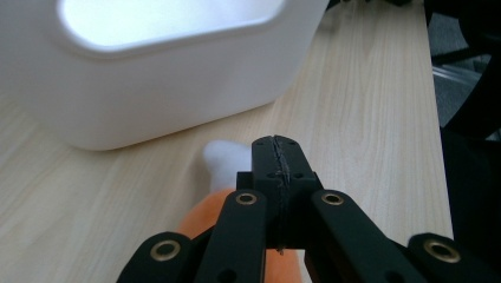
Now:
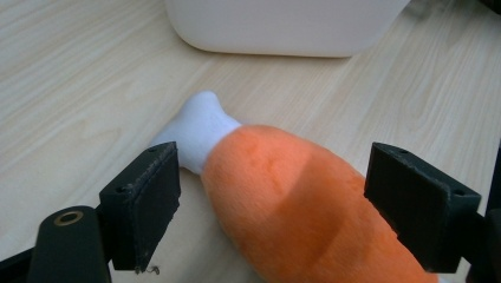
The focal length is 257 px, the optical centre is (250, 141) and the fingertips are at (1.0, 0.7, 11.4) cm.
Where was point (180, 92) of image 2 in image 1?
[92, 210]
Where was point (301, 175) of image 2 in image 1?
out of view
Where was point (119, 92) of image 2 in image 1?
[10, 240]
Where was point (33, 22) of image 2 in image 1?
out of view
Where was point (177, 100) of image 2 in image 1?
[91, 222]
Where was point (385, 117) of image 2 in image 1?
[328, 154]
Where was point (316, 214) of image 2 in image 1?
out of view
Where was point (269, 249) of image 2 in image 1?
out of view
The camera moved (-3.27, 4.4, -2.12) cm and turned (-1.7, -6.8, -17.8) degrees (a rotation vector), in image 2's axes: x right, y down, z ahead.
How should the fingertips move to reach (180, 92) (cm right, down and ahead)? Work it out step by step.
In image 1: (92, 210)
Lens distortion: small
Without the rotation = (92, 210) rotated by (1.7, 6.8, 17.8) degrees = (120, 154)
Shift in y = 154 − 92 = 62 px
Pixels from centre = 154 − 141 = 13 px
Depth = (focal length × move down − pixels from centre × move ahead) / shift = (257 × 4.4 − 13 × (-2.12)) / 62 = (1130.8 − (-27.56)) / 62 = 1158.36 / 62 = 18.7 cm
Right of the camera = (x − centre x) × depth / focal length = (180 − 250) × 18.7 / 257 = -5.1 cm
Down from the camera = (y − centre y) × depth / focal length = (92 − 141) × 18.7 / 257 = -3.6 cm
Offset = (right, down, depth) − fingertips = (-5.1, -3.6, 18.7) − (1.0, 0.7, 11.4) = (-6.1, -4.3, 7.3) cm
If I closed now, would that point be between the fingertips? no
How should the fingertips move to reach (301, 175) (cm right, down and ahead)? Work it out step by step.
In image 1: out of view, so can't triangulate
Estimated depth ≈ 12.1 cm
Right of the camera = (x − centre x) × depth / focal length = (301 − 250) × 12.1 / 257 = 2.4 cm
Down from the camera = (y − centre y) × depth / focal length = (175 − 141) × 12.1 / 257 = 1.6 cm
Offset = (right, down, depth) − fingertips = (2.4, 1.6, 12.1) − (1.0, 0.7, 11.4) = (1.4, 0.9, 0.7) cm
If I closed now, would that point be between the fingertips? maybe
